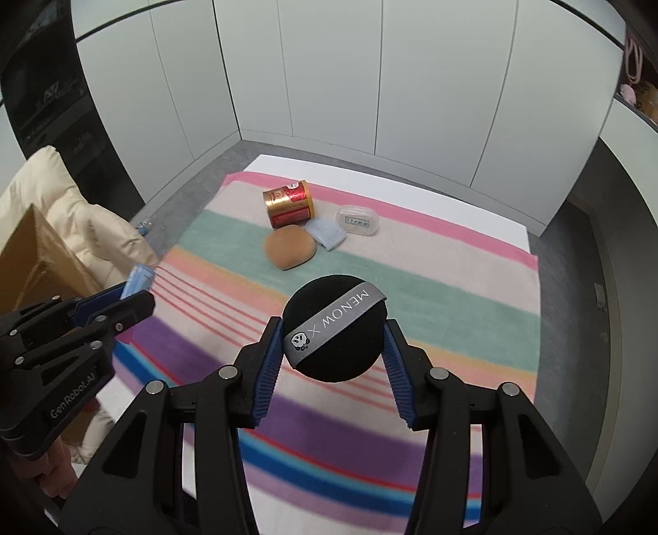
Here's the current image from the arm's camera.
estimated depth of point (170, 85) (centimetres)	81.2
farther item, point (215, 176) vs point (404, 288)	point (215, 176)
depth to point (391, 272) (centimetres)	31.0
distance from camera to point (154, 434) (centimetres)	4.2
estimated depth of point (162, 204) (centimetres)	111.5
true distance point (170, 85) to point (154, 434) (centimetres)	136.8
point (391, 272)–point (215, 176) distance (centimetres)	122.4
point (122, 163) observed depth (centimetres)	80.0
